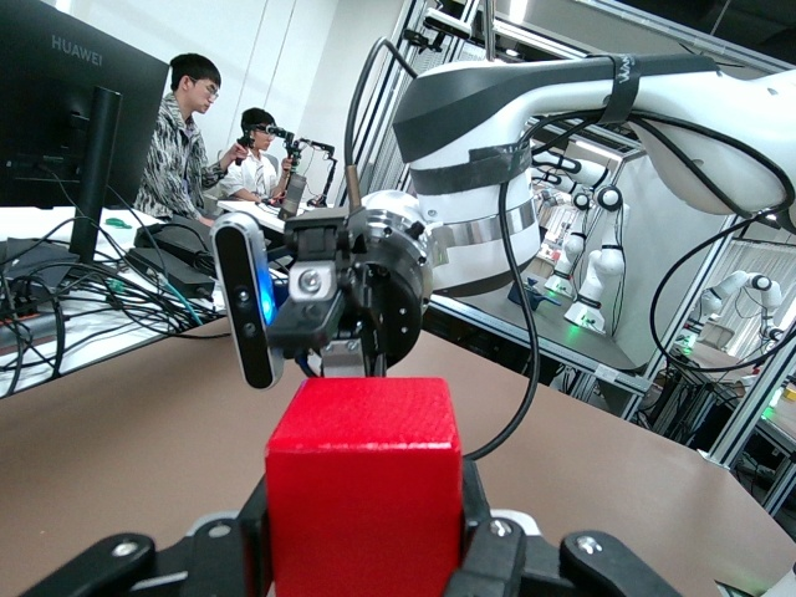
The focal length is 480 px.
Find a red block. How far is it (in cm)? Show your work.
Position in the image: (363, 450)
Edge pixels: (266, 487), (460, 487)
Size in pixels = 460 − 266 = 194 px
Real size ≈ 4.9 cm
Distance from the camera = focal length × real size ÷ size in pixels = 480 × 4.9 ÷ 194 = 12.1 cm
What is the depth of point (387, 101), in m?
1.218
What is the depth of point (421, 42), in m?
1.177
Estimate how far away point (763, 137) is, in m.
0.363
